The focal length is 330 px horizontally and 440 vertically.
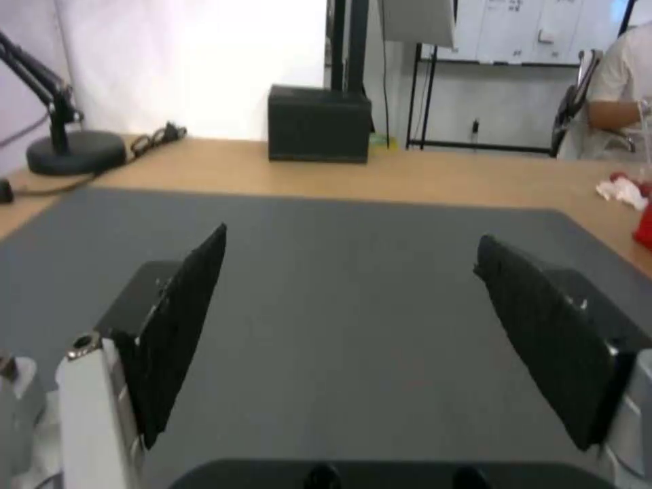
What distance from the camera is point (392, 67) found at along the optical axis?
2929 mm

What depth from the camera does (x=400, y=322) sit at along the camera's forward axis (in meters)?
0.333

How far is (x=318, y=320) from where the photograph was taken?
328mm

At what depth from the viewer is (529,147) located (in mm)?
3191

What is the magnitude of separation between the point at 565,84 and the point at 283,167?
3450 millimetres

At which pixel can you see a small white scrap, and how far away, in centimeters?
(622, 191), 63.8 centimeters

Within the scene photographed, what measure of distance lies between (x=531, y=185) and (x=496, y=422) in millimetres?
532

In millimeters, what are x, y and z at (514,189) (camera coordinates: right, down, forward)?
(365, -78, 635)

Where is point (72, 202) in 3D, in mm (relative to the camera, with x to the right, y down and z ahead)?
(-371, -45, 483)

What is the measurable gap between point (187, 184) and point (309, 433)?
1.395 ft

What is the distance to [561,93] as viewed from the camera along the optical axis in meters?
3.048

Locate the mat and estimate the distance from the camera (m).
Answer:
[353, 224], 0.481 m

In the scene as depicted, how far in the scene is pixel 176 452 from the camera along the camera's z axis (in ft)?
0.732

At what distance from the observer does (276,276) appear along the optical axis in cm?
37.6

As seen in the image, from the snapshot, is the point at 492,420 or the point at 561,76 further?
the point at 561,76

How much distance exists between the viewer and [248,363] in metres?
0.284

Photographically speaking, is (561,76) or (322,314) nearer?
(322,314)

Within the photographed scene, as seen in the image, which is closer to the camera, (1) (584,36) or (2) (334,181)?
(2) (334,181)

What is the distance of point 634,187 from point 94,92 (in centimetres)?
112.3
